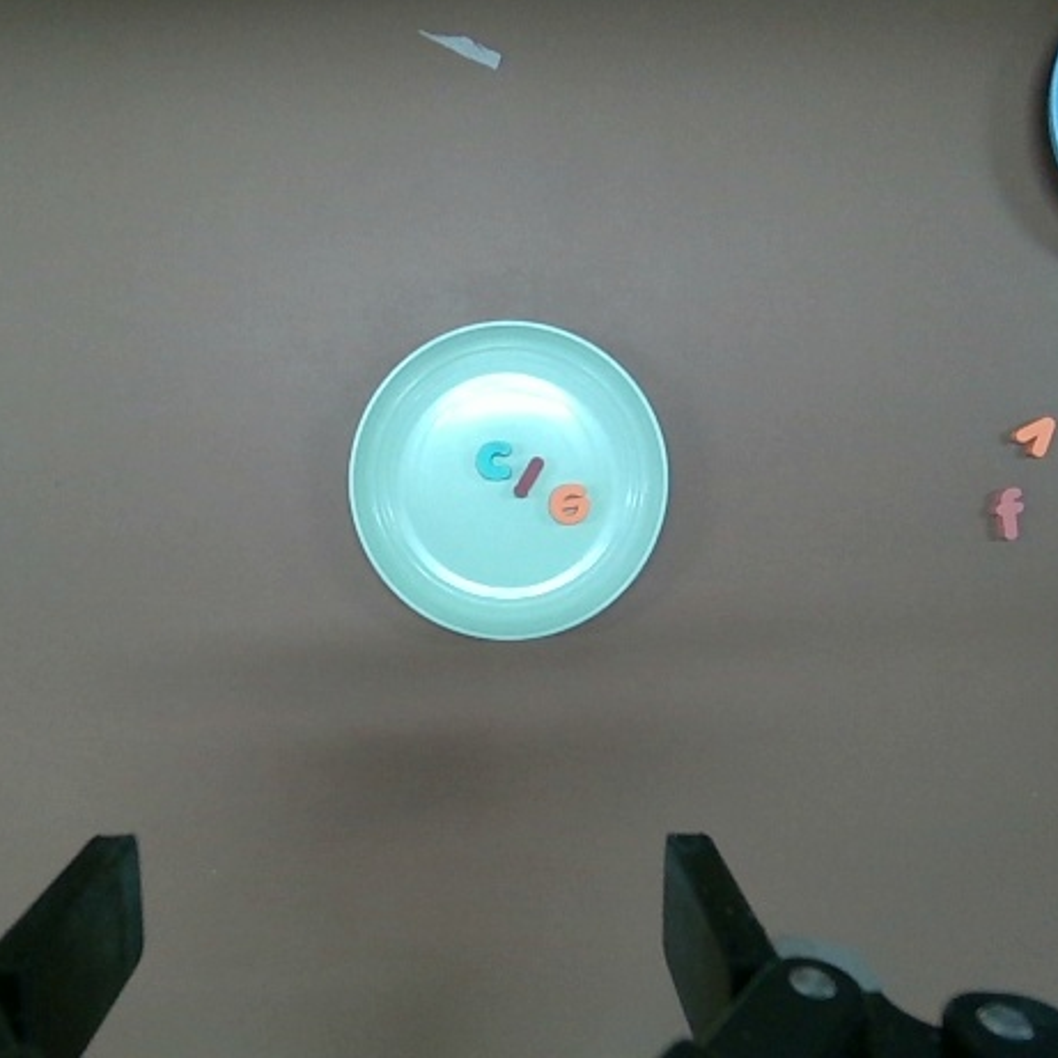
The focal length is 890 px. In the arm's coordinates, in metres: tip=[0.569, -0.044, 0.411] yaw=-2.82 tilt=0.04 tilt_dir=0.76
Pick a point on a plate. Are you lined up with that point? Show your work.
Plate: pixel (508, 471)
Going straight down, the gripper lands at: (467, 548)
Error right in the image ≈ 0.027 m
Error up in the image ≈ 0.049 m
Image right, in the arm's axes = (cos(yaw), sin(yaw)) = (cos(-2.82), sin(-2.82)) = (-0.949, -0.316)
Image up, in the arm's axes = (-sin(yaw), cos(yaw)) = (0.316, -0.949)
Move = error right × image right + error up × image up = 0.027 × (-0.949, -0.316) + 0.049 × (0.316, -0.949) = (-0.010, -0.055) m
Target = tip + move = (0.569, -0.044) + (-0.010, -0.055) = (0.559, -0.099) m
Length of the move = √((-0.010)² + (-0.055)²) = 0.056 m
Lined up (within 0.02 m)? 0.056 ≥ 0.02, so no
